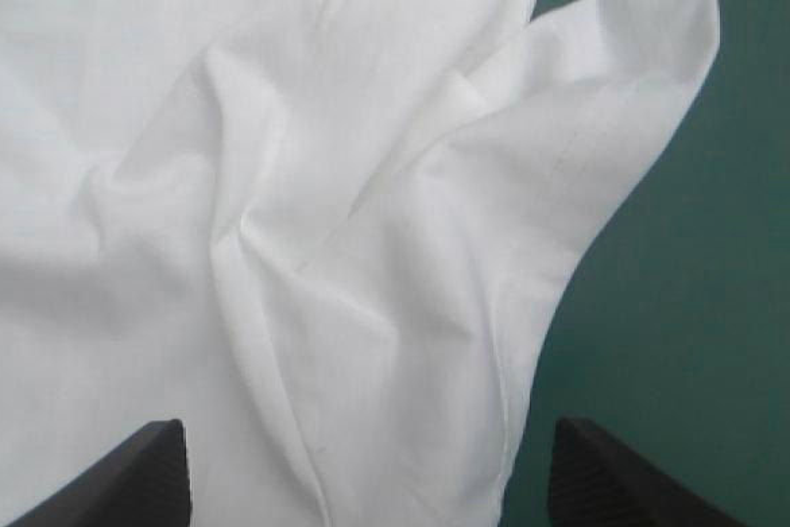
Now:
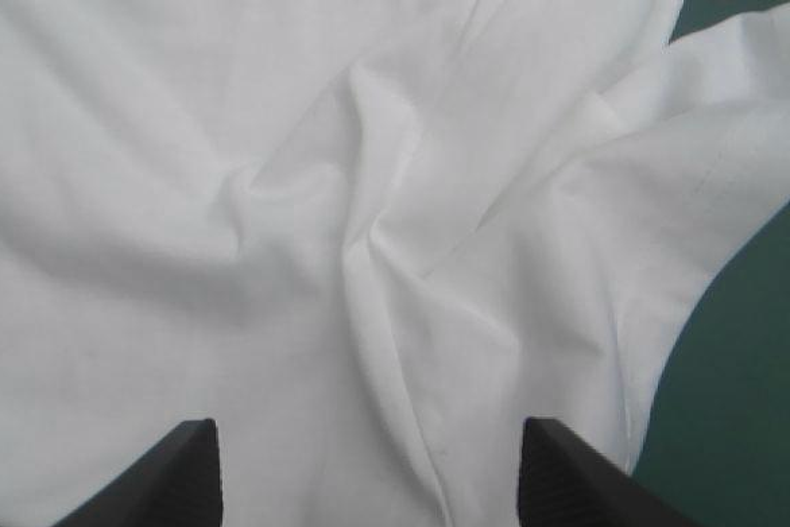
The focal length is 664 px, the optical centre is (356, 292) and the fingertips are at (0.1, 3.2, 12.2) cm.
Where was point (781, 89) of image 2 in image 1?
[637, 65]
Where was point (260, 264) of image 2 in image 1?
[125, 264]
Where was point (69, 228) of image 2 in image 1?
out of view
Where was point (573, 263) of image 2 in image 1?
[441, 248]
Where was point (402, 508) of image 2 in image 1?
[283, 510]
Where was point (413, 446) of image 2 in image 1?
[291, 445]
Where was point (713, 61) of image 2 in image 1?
[572, 39]
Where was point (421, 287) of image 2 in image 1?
[295, 281]
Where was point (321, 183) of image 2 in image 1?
[185, 175]
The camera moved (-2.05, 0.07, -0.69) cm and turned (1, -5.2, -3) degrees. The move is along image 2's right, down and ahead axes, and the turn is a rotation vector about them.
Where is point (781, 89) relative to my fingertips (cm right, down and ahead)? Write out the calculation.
Same point in image 1: (637, 65)
Lens distortion: small
Without the rotation = (637, 65) rotated by (-1, 5.2, 3) degrees = (721, 85)
Disparity in x = 721 − 781 = -60 px
Pixels from centre = 721 − 356 = 365 px
Depth = (focal length × move right − pixels from centre × move ahead) / disparity = (664 × (-2.05) − 365 × (-0.69)) / (-60) = (-1361.2 − (-251.85)) / (-60) = -1109.35 / (-60) = 18.5 cm
Right of the camera ≈ 11.7 cm
Down from the camera ≈ -5.6 cm
Offset = (right, down, depth) − fingertips = (11.7, -5.6, 18.5) − (0.1, 3.2, 12.2) = (11.6, -8.8, 6.3) cm
Between the fingers? no
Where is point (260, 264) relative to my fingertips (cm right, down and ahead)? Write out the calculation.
Same point in image 1: (125, 264)
Lens distortion: small
Without the rotation = (125, 264) rotated by (-1, 5.2, 3) degrees = (192, 266)
Disparity in x = 192 − 260 = -68 px
Pixels from centre = 192 − 356 = -164 px
Depth = (focal length × move right − pixels from centre × move ahead) / disparity = (664 × (-2.05) − (-164) × (-0.69)) / (-68) = (-1361.2 − 113.16) / (-68) = -1474.36 / (-68) = 21.7 cm
Right of the camera = (x − centre x) × depth / focal length = (260 − 356) × 21.7 / 664 = -3.1 cm
Down from the camera = (y − centre y) × depth / focal length = (264 − 292) × 21.7 / 664 = -0.9 cm
Offset = (right, down, depth) − fingertips = (-3.1, -0.9, 21.7) − (0.1, 3.2, 12.2) = (-3.2, -4.1, 9.5) cm
Between the fingers? no
